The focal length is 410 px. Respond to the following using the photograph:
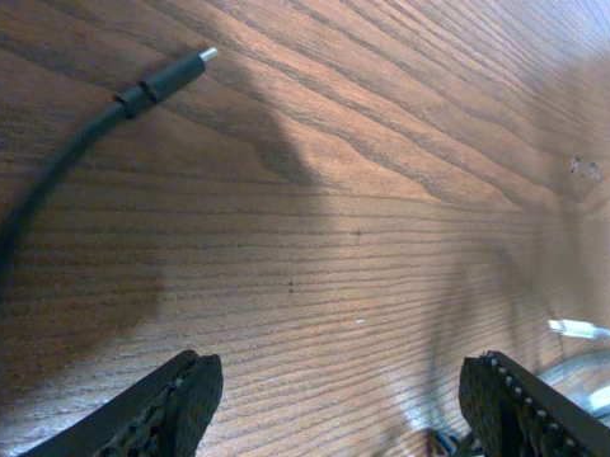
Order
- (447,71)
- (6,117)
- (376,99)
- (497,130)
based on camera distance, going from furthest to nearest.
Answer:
(497,130)
(447,71)
(376,99)
(6,117)

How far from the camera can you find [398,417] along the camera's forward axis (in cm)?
18.4

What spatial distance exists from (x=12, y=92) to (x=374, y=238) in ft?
0.41

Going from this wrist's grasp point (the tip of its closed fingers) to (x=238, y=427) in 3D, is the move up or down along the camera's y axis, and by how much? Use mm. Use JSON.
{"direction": "down", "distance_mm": 29}

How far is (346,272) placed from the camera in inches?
6.41

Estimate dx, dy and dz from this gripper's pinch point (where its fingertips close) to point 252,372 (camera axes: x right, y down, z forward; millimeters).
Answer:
(-25, 13, 41)

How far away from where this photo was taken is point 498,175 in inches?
9.74

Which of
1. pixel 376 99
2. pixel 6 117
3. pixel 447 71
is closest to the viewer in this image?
pixel 6 117

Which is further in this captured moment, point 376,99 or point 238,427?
point 376,99

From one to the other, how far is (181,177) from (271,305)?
0.167 ft

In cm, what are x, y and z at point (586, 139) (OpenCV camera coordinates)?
(26.5, -8.5, 36.4)

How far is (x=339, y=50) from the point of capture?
0.529 ft

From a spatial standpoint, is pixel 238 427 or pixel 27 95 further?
pixel 238 427

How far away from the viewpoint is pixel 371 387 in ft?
0.57

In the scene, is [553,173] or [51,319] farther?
[553,173]

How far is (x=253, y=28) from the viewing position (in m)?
0.14

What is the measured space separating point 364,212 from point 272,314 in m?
0.06

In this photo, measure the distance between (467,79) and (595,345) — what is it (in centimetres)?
32.0

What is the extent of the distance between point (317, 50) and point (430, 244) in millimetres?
104

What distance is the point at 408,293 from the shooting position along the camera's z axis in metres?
0.19

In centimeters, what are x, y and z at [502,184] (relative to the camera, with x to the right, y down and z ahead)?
(12.5, -2.8, 25.1)

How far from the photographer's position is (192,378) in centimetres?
8.8

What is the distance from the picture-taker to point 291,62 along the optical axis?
5.76 inches

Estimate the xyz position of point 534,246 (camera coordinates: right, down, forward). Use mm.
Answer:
(164, 13, 282)

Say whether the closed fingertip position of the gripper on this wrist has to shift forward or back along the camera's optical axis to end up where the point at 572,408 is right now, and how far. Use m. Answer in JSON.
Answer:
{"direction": "back", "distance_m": 0.032}

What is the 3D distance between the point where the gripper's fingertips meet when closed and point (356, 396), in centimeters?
8.0

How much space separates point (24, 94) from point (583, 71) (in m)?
0.43
